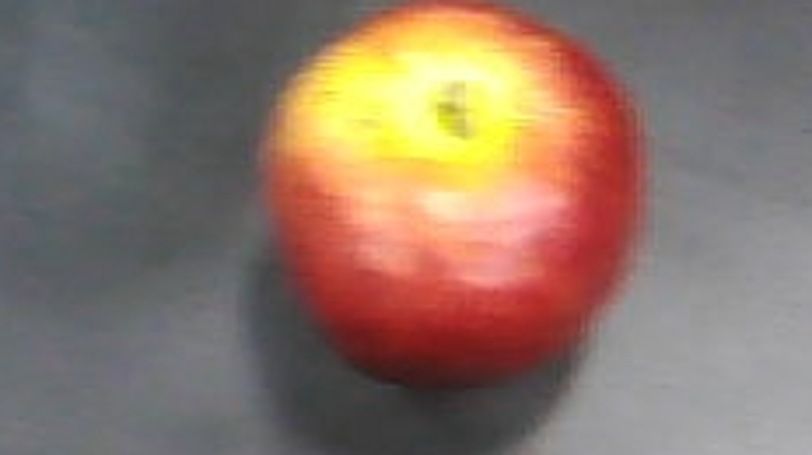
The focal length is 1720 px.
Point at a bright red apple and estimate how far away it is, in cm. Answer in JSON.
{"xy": [449, 162], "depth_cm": 32.9}
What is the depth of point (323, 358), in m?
0.40
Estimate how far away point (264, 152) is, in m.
0.42
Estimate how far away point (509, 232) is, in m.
0.33
